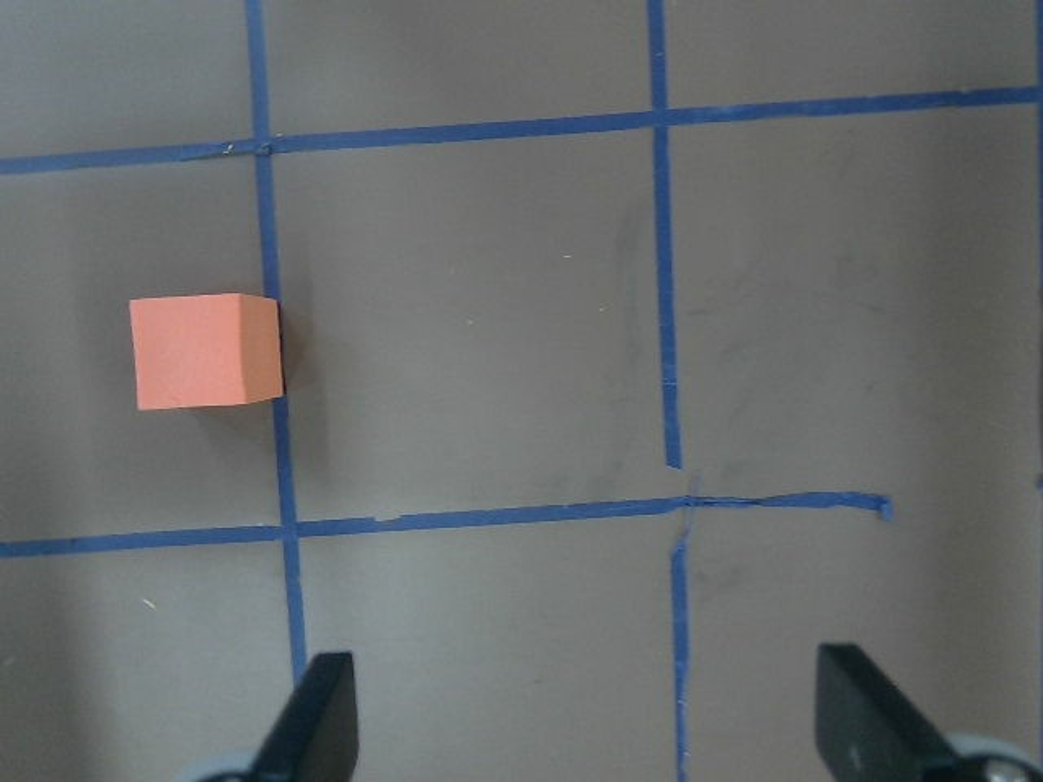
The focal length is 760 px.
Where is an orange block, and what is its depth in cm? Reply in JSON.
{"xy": [204, 349], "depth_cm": 41.0}
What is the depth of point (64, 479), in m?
0.48
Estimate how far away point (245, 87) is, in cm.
45.7
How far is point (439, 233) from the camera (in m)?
0.46
